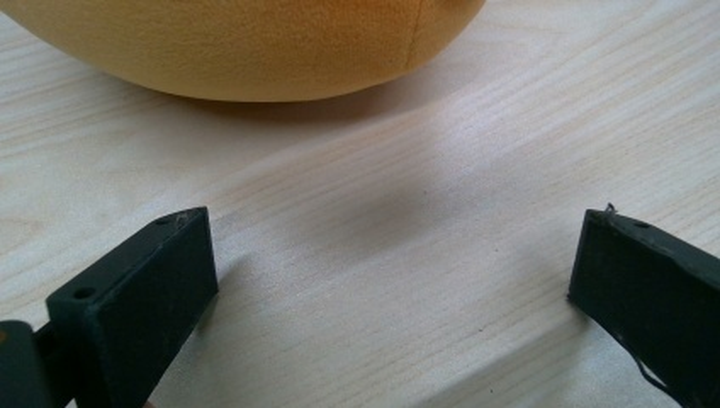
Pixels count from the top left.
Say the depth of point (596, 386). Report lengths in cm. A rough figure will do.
9cm from the camera.
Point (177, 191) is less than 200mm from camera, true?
yes
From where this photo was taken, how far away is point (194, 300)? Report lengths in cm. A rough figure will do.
8cm from the camera.
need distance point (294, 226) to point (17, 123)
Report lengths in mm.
Close to 104mm.
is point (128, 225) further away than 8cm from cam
yes
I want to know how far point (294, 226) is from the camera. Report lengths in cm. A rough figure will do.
That's 11cm.
